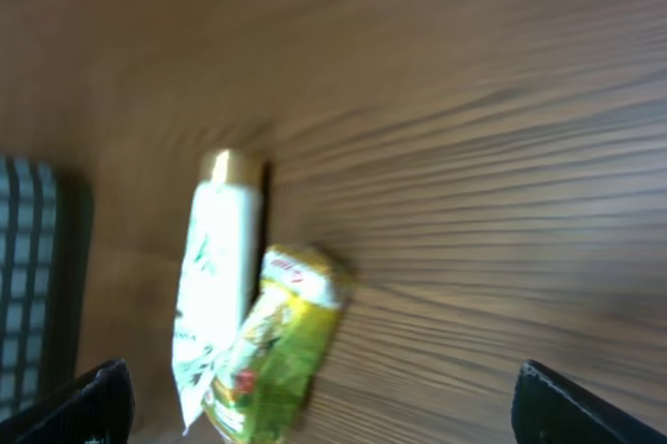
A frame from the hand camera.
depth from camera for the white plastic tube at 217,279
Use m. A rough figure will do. 0.33 m
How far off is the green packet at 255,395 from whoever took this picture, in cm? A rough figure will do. 28 cm
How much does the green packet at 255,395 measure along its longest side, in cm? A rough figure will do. 13 cm
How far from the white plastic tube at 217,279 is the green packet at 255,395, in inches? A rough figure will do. 3 in
